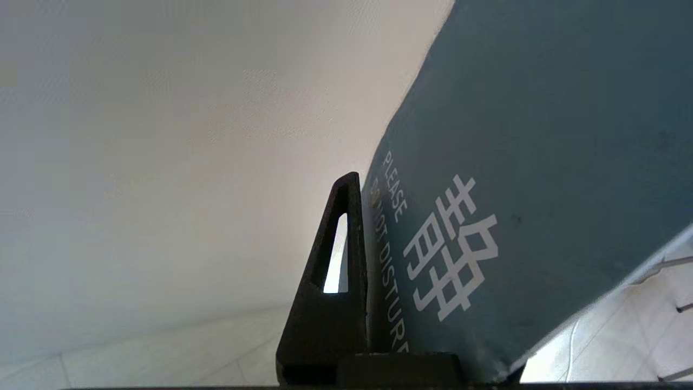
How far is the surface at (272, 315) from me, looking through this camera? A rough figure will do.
Roughly 98 centimetres from the viewpoint.
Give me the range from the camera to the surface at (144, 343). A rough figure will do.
85 centimetres.
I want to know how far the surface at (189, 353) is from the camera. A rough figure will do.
Roughly 87 centimetres.
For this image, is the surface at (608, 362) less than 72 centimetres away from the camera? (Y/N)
N
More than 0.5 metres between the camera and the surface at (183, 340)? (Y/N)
Y
